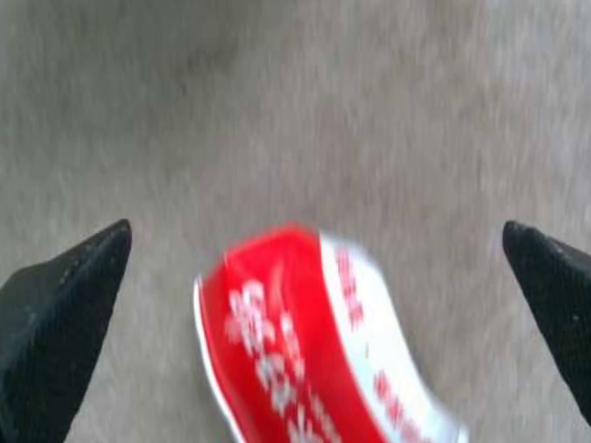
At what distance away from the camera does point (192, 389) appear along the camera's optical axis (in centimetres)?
23.3

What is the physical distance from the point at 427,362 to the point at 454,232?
0.183 ft

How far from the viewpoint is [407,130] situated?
0.241 m

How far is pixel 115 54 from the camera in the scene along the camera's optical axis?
0.244 meters

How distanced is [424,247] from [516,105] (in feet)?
0.257

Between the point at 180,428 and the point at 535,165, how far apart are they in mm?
225

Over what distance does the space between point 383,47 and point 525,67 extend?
79 mm

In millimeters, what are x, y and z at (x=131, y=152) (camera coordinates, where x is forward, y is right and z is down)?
(242, -94, -30)

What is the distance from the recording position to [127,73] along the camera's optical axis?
0.244m

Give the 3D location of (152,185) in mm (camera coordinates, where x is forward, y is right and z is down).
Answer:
(240, -82, -16)

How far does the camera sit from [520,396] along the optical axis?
0.234 m

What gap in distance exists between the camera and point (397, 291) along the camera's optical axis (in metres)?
0.237

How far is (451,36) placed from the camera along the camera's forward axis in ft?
0.791

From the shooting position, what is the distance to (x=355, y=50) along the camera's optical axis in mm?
242

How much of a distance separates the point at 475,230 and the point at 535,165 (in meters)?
0.043

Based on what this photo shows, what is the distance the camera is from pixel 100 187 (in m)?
0.241

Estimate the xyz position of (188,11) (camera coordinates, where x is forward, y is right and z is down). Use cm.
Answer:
(24.5, -6.2, -9.1)

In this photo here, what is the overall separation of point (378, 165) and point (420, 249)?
0.137ft
